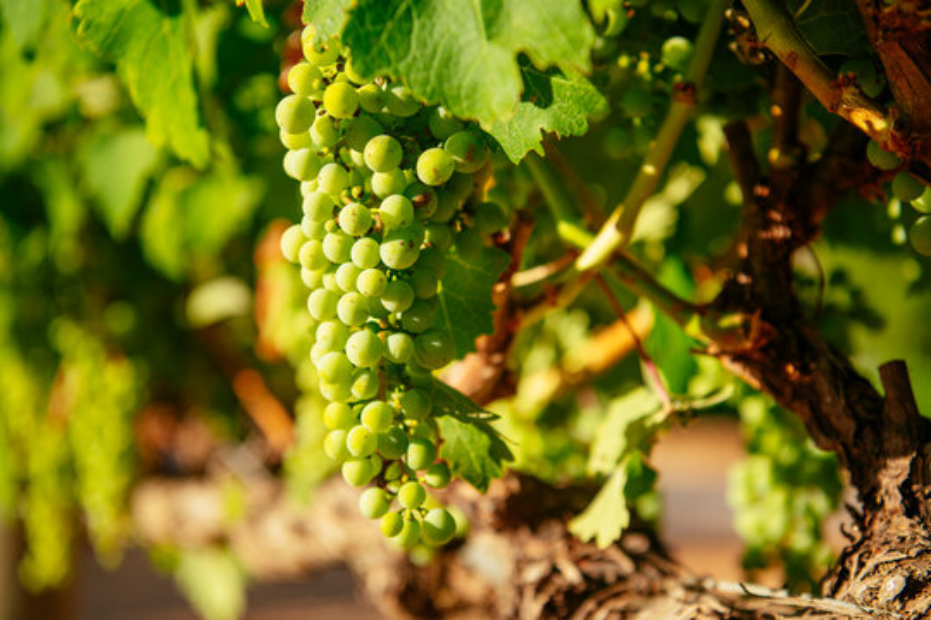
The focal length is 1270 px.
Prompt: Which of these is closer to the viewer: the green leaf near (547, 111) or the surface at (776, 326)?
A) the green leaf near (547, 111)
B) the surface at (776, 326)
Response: A

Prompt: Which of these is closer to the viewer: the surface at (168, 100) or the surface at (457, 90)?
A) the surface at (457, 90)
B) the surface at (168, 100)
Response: A

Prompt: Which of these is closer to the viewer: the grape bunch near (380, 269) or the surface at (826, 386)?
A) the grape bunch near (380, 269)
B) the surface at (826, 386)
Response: A

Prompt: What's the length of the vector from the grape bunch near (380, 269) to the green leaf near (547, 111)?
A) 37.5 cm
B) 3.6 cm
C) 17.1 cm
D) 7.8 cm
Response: D

